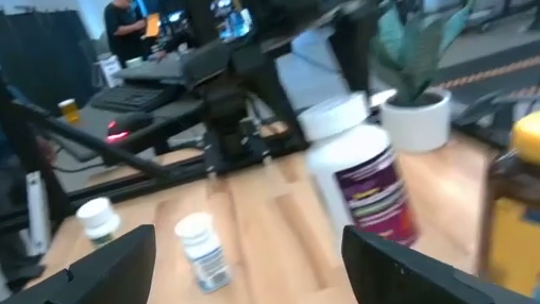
<question>Which of the white bottle at x=349, y=154 or the yellow cap at x=538, y=128 would a right-to-left scan of the image pass over first? Answer in JSON.</question>
<answer>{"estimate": "the yellow cap"}</answer>
<question>If the gripper and the yellow cap at x=538, y=128 were listed in the camera's left-to-right order, would the yellow cap at x=538, y=128 come first? Answer in JSON.</question>
<answer>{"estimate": "no"}</answer>
<question>When the yellow-capped amber bottle at x=522, y=235 is spotted before the white bottle at x=349, y=154 during a straight side-to-side glance across the photo, toward which side, left or right, is the glance moving? Answer in JSON.</question>
<answer>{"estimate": "left"}</answer>
